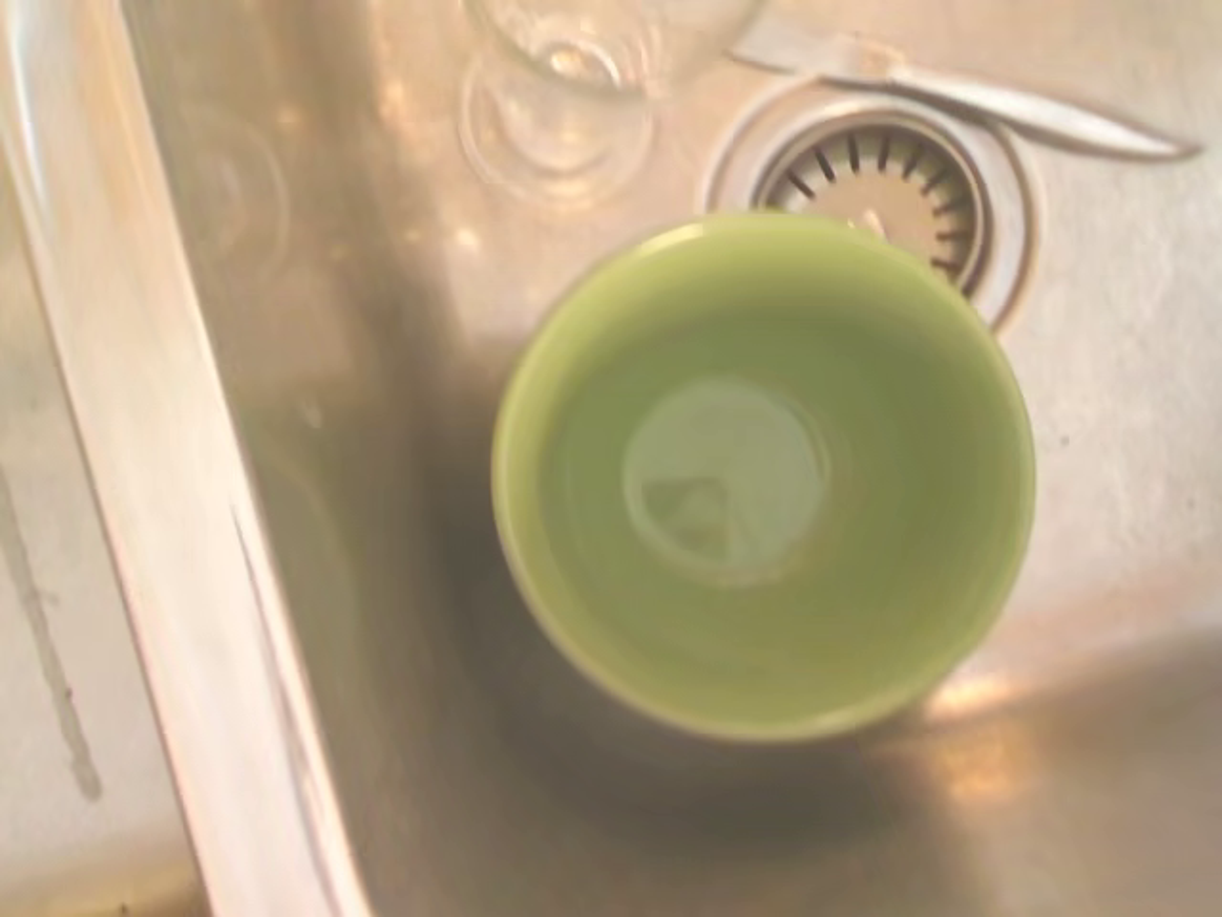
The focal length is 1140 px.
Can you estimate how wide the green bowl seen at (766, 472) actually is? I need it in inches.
About 6.3 in across.
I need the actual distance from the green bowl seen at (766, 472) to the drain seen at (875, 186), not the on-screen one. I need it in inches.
I get 4.4 in.
